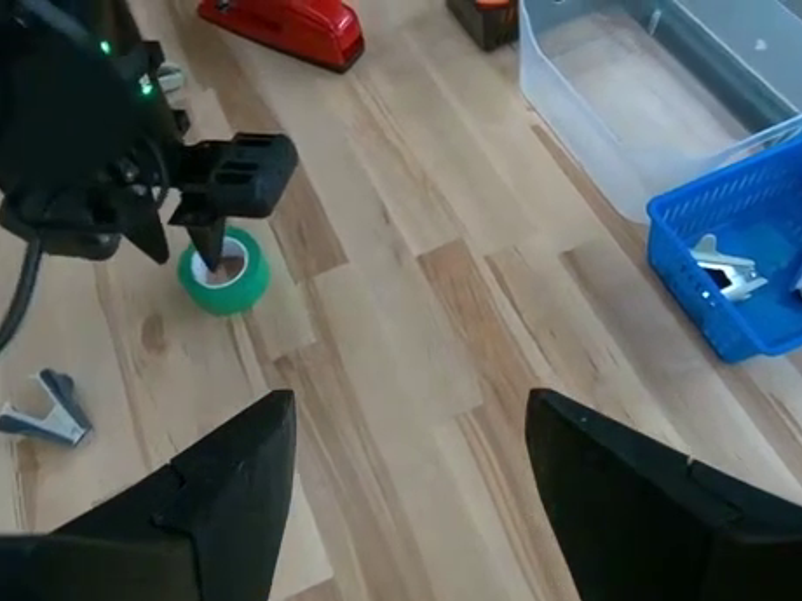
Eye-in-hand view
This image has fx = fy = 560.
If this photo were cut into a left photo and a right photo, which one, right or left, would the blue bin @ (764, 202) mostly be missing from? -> left
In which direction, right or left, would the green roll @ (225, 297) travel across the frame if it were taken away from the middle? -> left
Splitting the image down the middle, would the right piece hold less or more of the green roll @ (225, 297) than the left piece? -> less
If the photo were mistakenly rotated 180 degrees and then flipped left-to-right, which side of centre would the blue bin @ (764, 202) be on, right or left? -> right
